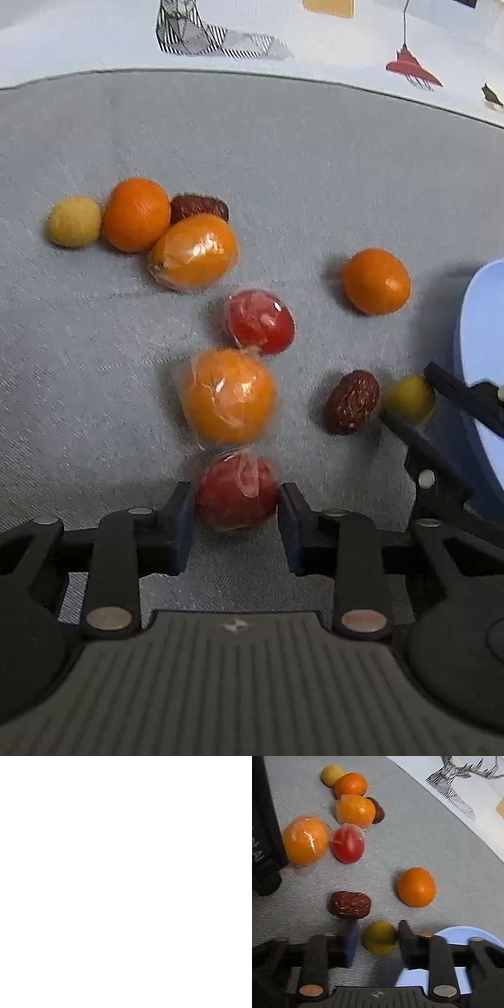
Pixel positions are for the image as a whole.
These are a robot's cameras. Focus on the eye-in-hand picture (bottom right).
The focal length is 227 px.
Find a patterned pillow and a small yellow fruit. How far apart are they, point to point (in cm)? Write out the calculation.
Patterned pillow: pixel (502, 774), depth ~ 41.6 cm
Small yellow fruit: pixel (379, 937), depth ~ 15.6 cm
Offset in the image plane ~ 38.0 cm
Depth offset = 41.6 - 15.6 = 26.0 cm
Straight-line distance = sqrt(offset in the image plane**2 + depth offset**2) = sqrt(38.0**2 + 26.0**2) = 46.0 cm
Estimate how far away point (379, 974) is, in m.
0.165
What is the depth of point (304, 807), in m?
0.223
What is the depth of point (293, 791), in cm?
22.8
